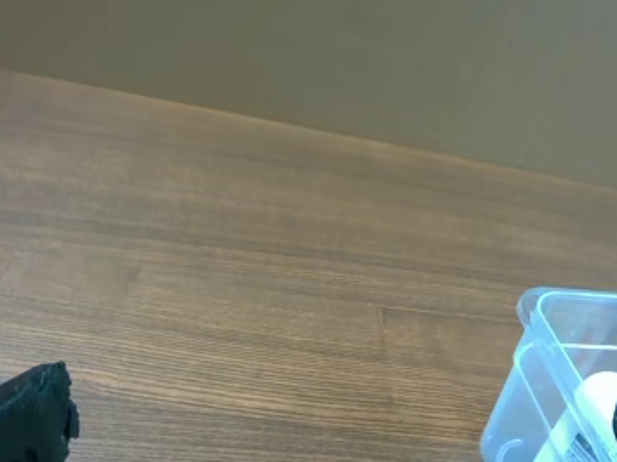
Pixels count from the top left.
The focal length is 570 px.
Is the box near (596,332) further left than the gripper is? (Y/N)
N.
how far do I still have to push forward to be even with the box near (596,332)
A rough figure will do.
Still 17 cm.
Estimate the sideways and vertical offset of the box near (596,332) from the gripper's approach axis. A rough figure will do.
It's 13 cm right and 13 cm down in the gripper's frame.
